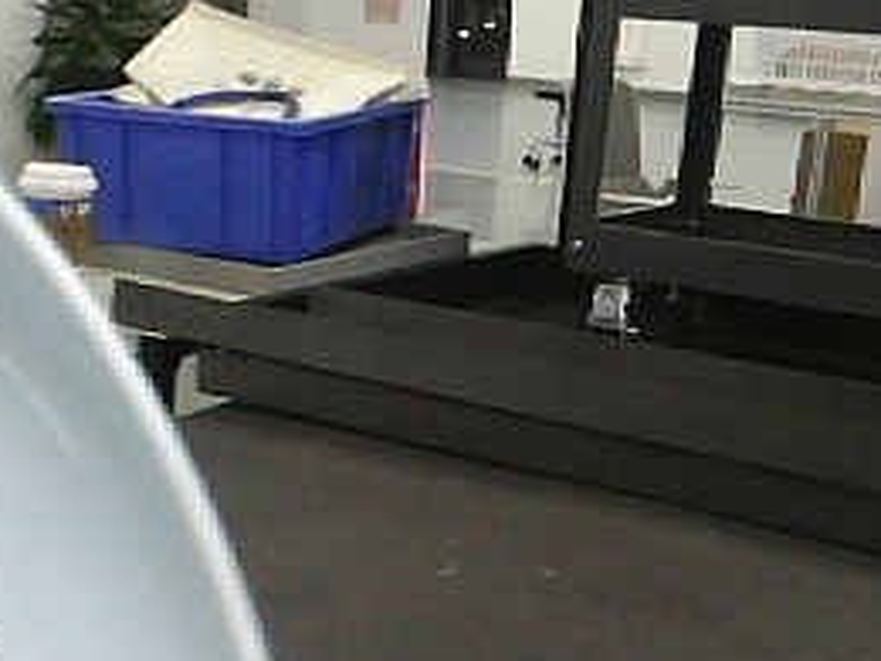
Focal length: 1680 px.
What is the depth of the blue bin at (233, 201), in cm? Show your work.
Physical size ≈ 15.3 cm
Endpoints: (232, 255), (235, 116)
Size in the image = sqrt((235 - 232)^2 + (255 - 116)^2) = 139 px
Distance from the camera = focal length * physical size / size in the image = 1680 * 15.3 / 139 = 184.9 cm
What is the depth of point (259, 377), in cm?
127.7
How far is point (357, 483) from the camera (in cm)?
114.3
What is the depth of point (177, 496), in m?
0.138
